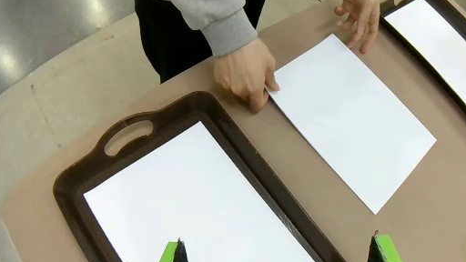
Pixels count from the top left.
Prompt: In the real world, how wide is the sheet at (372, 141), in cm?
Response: 29.4 centimeters.

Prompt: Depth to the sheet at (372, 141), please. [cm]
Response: 55.8 centimeters.

